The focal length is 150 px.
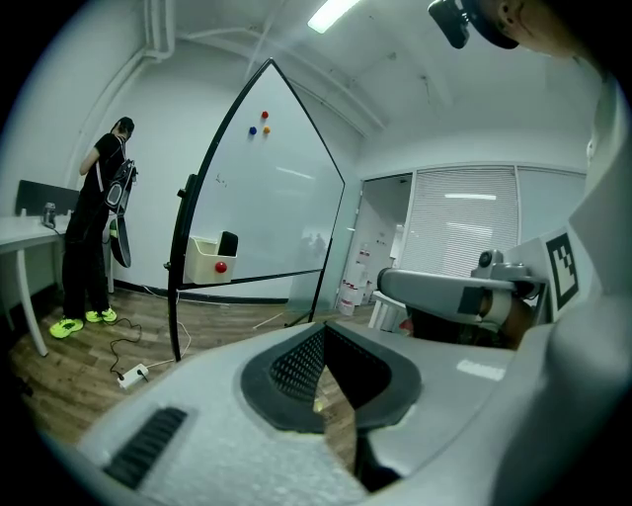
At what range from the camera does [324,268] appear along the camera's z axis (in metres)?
1.454

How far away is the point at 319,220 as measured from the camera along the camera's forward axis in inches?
43.89

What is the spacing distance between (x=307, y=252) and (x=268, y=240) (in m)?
0.432

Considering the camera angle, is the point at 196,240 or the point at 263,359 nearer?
the point at 263,359

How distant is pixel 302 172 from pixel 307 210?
0.791 ft

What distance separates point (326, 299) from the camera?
8.050 feet

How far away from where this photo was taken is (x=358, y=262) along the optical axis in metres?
2.818

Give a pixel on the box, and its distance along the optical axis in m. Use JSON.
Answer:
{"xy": [204, 259], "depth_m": 0.322}

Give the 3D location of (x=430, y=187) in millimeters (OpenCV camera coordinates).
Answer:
(1440, -823, 1574)

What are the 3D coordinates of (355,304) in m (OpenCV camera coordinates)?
(0.685, 1.016, 2.659)

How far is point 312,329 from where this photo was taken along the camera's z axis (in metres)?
0.094

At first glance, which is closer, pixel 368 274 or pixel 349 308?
pixel 349 308

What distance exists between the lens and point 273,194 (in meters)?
0.615

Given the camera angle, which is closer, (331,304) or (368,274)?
(331,304)

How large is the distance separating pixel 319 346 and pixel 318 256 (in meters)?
1.173

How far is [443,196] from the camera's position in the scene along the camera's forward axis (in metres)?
1.442

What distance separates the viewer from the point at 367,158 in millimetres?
2414

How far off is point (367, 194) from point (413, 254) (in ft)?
4.883
